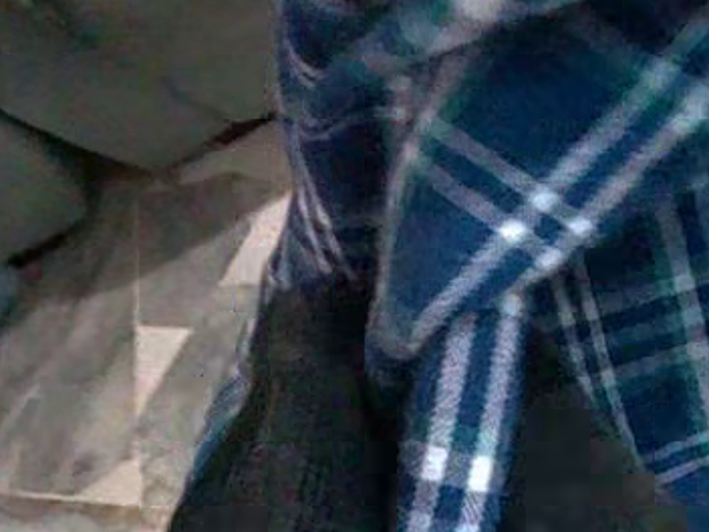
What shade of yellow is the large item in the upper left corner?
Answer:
It is greyish, not yellow.
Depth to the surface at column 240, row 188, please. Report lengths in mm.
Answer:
1086
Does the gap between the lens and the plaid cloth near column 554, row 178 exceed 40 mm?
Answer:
Yes.
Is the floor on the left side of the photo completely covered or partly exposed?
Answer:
The floor on the left side is partly exposed.
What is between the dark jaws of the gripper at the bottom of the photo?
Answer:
A blue plaid cloth with white stripes is between the jaws.
